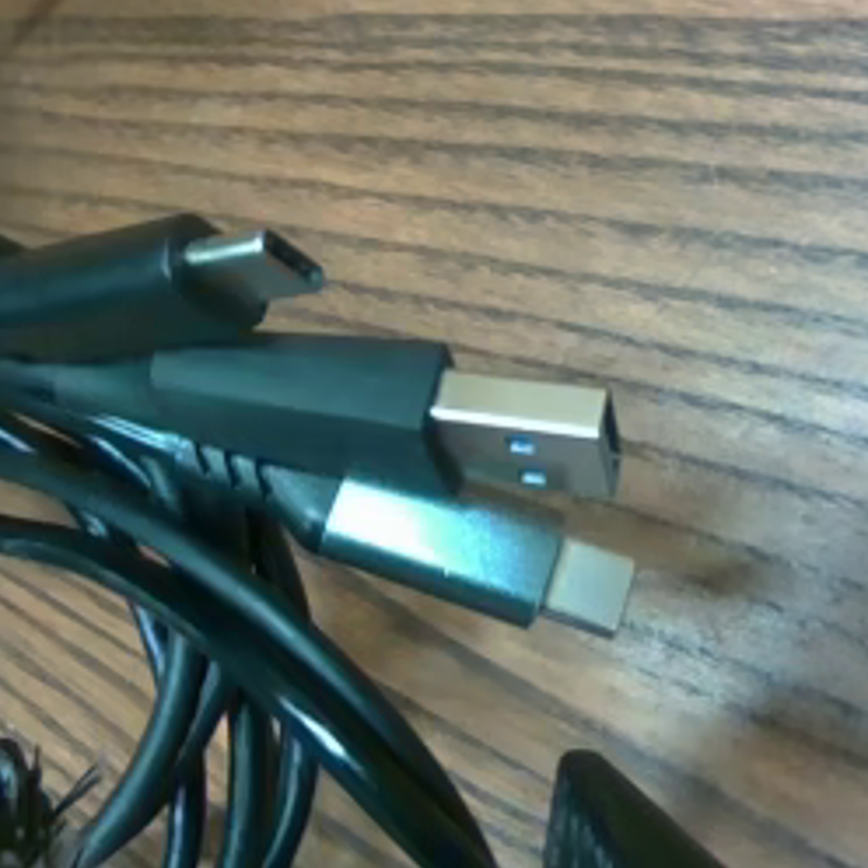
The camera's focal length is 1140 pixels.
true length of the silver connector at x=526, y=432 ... 1.4 cm
